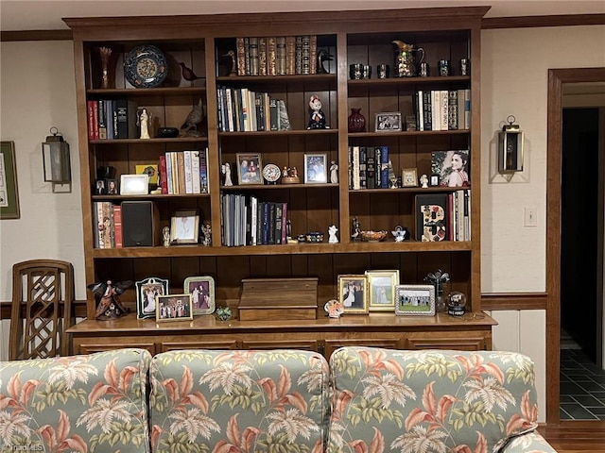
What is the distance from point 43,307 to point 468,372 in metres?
2.69

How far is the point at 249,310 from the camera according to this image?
3.31 m

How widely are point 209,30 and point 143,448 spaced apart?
87.1 inches

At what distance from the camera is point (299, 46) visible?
3305mm

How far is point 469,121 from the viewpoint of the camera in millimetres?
3297

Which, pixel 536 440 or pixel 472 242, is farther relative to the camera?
pixel 472 242

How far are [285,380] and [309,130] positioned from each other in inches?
64.0

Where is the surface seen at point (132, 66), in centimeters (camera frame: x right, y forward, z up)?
(-98, 338, 93)

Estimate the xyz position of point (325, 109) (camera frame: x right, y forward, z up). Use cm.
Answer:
(14, 356, 72)

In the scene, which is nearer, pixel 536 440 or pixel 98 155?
pixel 536 440

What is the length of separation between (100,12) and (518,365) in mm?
2705

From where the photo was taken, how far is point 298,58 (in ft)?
10.9

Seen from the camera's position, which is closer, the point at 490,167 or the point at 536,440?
the point at 536,440

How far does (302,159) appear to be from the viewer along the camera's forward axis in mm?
3586

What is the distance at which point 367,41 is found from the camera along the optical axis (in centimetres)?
345

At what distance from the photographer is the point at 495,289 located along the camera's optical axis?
3.61m

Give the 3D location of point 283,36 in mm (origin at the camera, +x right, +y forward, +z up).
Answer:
(-108, 3266, 1064)

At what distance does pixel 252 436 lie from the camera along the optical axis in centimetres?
212

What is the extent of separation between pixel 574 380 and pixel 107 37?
408 centimetres

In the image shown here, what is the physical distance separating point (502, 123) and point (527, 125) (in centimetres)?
15

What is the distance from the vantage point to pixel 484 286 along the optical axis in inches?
142
